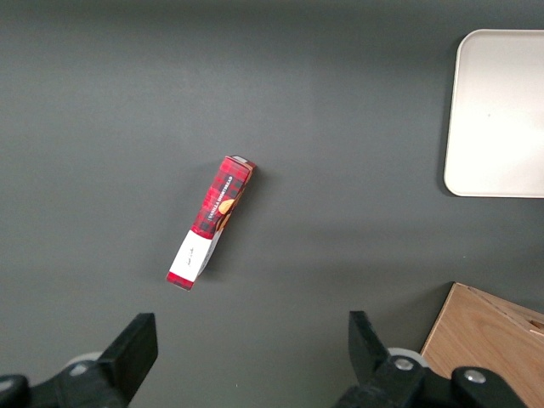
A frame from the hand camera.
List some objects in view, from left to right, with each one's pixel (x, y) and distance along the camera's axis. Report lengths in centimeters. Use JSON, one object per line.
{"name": "red plaid box", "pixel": [224, 193], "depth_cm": 47.9}
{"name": "wooden block", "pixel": [475, 327], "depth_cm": 50.3}
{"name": "white tray", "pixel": [495, 147], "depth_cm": 56.3}

